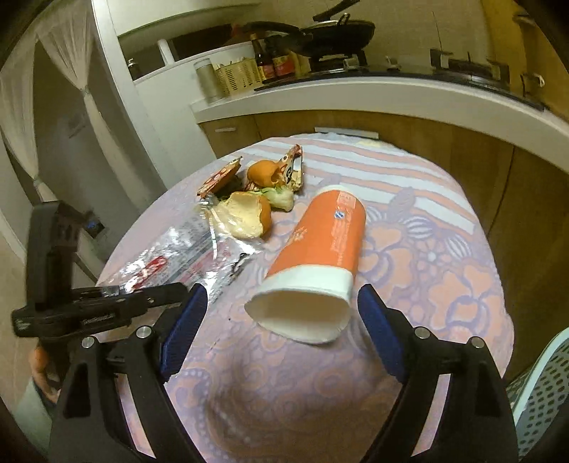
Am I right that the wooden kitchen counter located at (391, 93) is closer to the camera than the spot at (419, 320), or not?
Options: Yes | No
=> No
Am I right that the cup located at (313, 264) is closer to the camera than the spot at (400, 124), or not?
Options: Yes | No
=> Yes
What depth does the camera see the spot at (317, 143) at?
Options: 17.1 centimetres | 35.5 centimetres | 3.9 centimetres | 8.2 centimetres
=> 35.5 centimetres
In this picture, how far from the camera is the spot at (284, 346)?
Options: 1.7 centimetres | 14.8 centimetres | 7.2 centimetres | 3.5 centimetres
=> 14.8 centimetres
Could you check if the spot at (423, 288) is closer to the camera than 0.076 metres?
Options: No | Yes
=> No
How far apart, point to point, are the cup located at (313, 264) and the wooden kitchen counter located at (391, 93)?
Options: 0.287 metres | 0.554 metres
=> 0.287 metres
